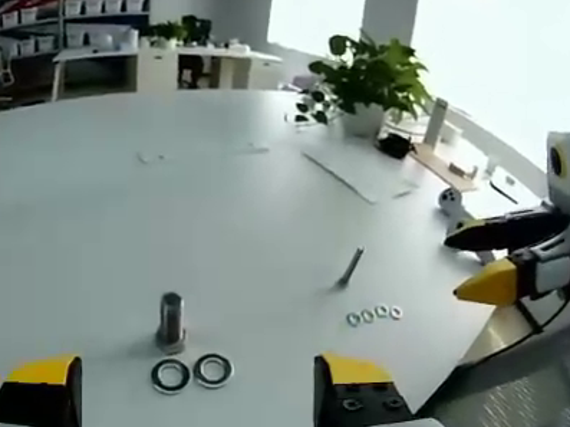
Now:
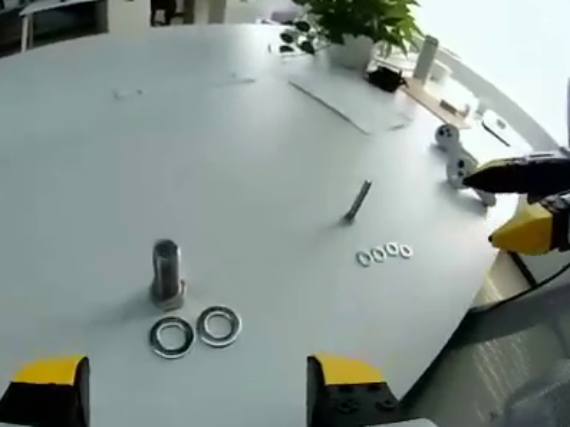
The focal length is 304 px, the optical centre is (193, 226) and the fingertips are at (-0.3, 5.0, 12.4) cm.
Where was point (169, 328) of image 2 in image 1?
[169, 368]
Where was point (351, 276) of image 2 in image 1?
[340, 335]
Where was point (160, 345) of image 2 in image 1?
[160, 382]
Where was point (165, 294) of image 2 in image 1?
[169, 339]
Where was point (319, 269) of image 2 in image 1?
[310, 327]
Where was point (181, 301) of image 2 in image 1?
[182, 346]
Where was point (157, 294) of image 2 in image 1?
[162, 338]
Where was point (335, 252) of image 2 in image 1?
[327, 313]
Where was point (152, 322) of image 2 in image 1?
[155, 362]
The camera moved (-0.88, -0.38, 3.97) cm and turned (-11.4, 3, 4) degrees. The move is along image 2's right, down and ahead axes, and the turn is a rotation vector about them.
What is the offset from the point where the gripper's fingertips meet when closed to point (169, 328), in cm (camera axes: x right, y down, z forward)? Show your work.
Match in image 1: (169, 368)
Lens distortion: too large to triangulate
Depth ≈ 24.0 cm
Right of the camera ≈ -2.0 cm
Down from the camera ≈ 8.4 cm
Offset = (right, down, depth) − fingertips = (-2.0, 8.4, 24.0) − (-0.3, 5.0, 12.4) = (-1.7, 3.4, 11.6) cm
Would closing now pinch that exact spot? no
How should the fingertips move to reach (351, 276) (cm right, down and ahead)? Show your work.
Match in image 1: (340, 335)
Lens distortion: too large to triangulate
Depth ≈ 27.9 cm
Right of the camera ≈ 16.1 cm
Down from the camera ≈ 5.2 cm
Offset = (right, down, depth) − fingertips = (16.1, 5.2, 27.9) − (-0.3, 5.0, 12.4) = (16.4, 0.2, 15.5) cm
Would closing now pinch that exact spot? no
